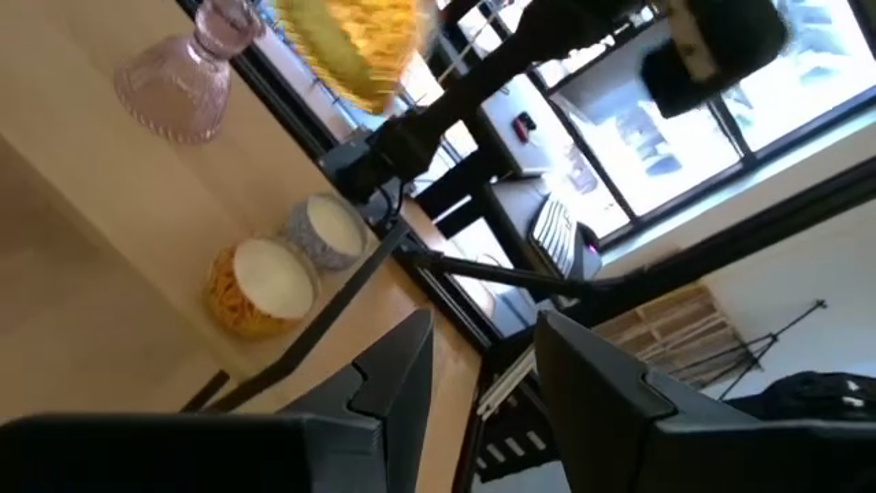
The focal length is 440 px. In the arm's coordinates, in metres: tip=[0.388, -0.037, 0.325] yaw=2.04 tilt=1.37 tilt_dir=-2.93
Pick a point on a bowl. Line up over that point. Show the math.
Bowl: pixel (263, 282)
Spot straight below the gripper: below the image
Gap right in the image ≈ -0.004 m
Gap up in the image ≈ 0.114 m
Image right, in the arm's axes = (cos(yaw), sin(yaw)) = (cos(2.04), sin(2.04)) = (-0.452, 0.892)
Image up, in the arm's axes = (-sin(yaw), cos(yaw)) = (-0.892, -0.452)
Move = gap right × image right + gap up × image up = -0.004 × (-0.452, 0.892) + 0.114 × (-0.892, -0.452) = (-0.100, -0.055) m
Goal = tip + move = (0.388, -0.037) + (-0.100, -0.055) = (0.288, -0.092) m
Length of the move = √((-0.100)² + (-0.055)²) = 0.114 m
Lined up already (within 0.02 m)? 0.114 ≥ 0.02, so no
